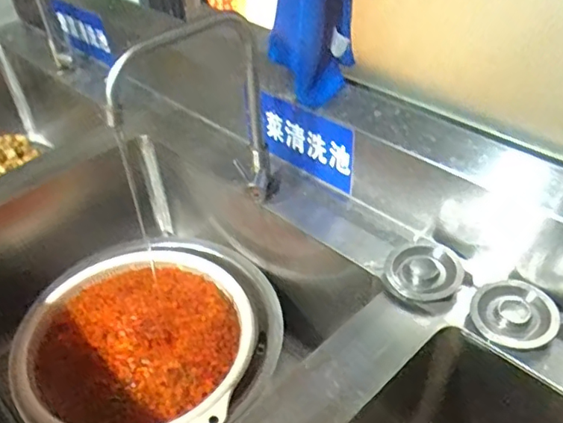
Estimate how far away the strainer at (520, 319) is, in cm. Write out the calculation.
Edges: (469, 315), (560, 315)
Actual size ≈ 9.4 cm
Apparent size = 560 − 469 = 91 px
Focal length ≈ 540 px
Depth = focal length × actual size ÷ apparent size = 540 × 9.4 ÷ 91 = 55.8 cm
